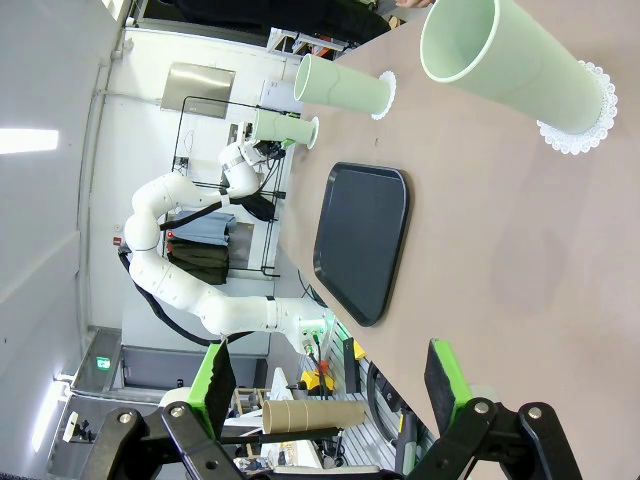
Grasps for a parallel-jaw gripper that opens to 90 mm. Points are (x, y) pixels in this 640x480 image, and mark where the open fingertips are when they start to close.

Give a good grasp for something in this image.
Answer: [[383, 186], [387, 157]]

